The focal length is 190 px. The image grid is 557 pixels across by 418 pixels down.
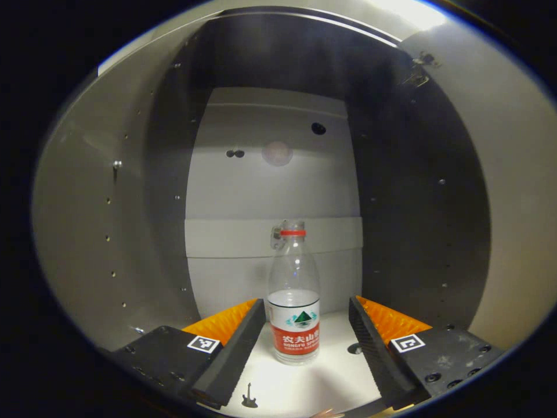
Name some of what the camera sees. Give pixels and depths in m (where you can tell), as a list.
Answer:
- bottle [293, 296]: 0.179 m
- cabinet floor [307, 377]

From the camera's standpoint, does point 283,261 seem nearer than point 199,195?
Yes

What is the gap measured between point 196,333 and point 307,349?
16.4 cm

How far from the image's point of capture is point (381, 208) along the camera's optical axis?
301 mm

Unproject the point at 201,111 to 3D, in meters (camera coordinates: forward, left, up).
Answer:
(0.334, 0.178, 0.240)

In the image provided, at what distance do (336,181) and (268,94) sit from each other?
30.2cm

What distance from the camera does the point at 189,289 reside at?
278mm

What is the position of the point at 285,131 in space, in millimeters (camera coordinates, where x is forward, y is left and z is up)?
(374, -11, 192)

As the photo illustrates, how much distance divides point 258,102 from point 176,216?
33.7cm

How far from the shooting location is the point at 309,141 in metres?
0.379

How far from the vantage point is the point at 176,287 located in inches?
9.18

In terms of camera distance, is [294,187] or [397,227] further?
[294,187]

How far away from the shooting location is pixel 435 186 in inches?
7.03

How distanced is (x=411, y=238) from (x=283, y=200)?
23.7cm

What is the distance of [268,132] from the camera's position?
1.208 ft

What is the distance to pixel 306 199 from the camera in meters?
0.356

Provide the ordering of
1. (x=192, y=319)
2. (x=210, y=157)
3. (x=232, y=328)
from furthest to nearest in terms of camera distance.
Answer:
1. (x=210, y=157)
2. (x=192, y=319)
3. (x=232, y=328)

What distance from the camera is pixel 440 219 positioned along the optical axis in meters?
0.171
